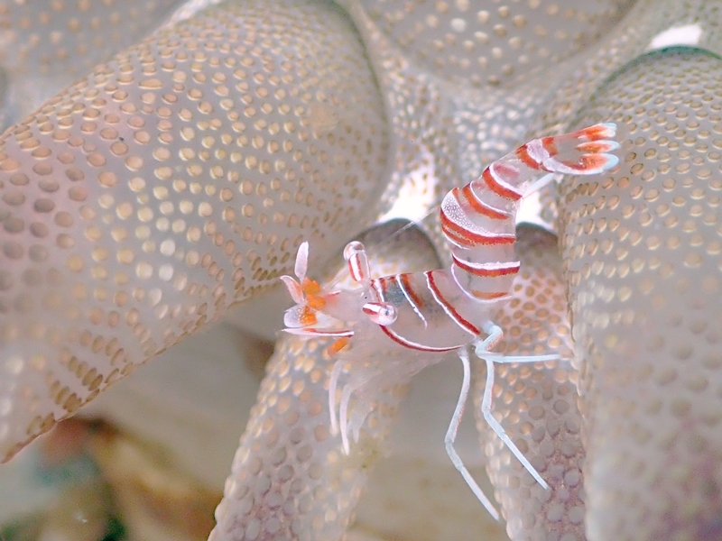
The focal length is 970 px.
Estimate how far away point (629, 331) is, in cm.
3.3
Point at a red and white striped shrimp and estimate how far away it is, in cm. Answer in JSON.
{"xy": [441, 293], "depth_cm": 3.8}
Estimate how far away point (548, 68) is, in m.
0.04
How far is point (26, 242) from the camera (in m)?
0.03
